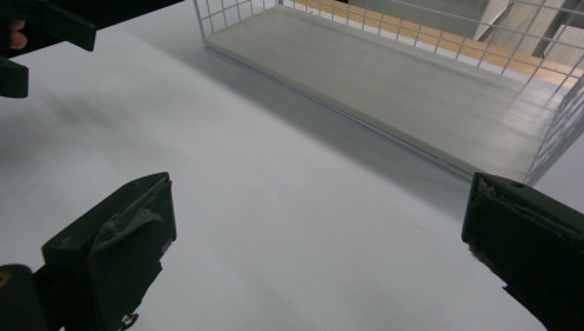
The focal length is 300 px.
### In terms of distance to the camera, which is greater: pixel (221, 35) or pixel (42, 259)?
Pixel (221, 35).

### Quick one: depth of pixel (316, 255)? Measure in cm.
About 20.7 centimeters.

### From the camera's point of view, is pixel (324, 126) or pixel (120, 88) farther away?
Pixel (120, 88).

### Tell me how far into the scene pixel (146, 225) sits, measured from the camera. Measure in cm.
About 6.8 centimeters.

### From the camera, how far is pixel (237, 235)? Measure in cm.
About 22.0 centimeters.

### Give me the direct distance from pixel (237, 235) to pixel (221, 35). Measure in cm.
About 30.0 centimeters.

